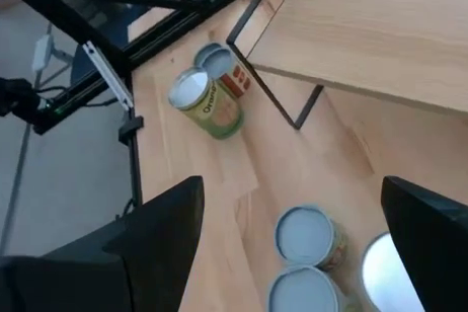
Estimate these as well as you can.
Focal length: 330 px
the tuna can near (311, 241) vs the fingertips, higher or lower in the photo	Lower.
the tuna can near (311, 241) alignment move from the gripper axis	Right 0.032 meters; down 0.159 meters.
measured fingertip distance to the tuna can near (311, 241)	0.233 meters.
